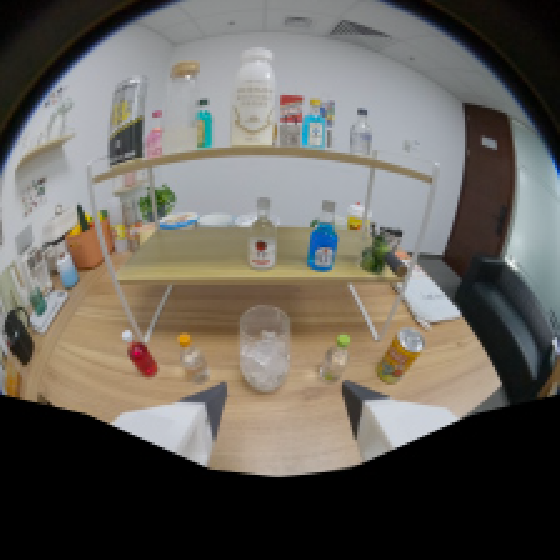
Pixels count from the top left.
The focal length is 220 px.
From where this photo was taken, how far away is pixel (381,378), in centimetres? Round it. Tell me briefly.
The range from the camera to pixel (381,378) is 33 cm.

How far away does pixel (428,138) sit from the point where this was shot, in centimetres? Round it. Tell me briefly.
Seen from the camera, pixel (428,138) lies at a depth of 160 cm.

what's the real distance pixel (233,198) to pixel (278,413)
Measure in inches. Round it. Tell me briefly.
Pixel (233,198) and pixel (278,413) are 78 in apart.

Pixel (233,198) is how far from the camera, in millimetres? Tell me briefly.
From where the picture was taken, pixel (233,198) is about 1955 mm away.

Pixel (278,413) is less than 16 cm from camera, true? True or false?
false

